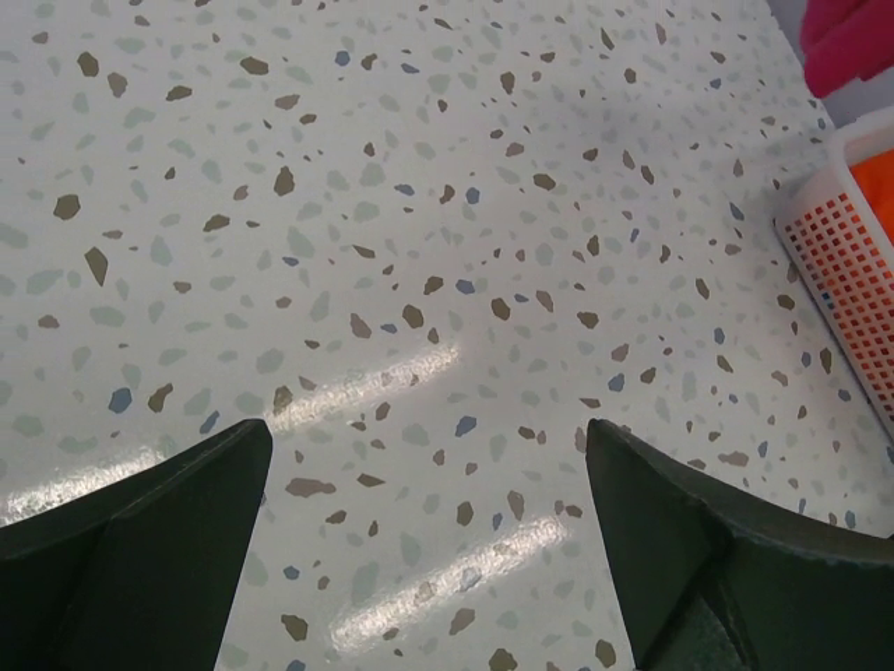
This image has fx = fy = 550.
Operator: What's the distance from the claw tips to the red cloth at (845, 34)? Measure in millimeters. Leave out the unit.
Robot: 343
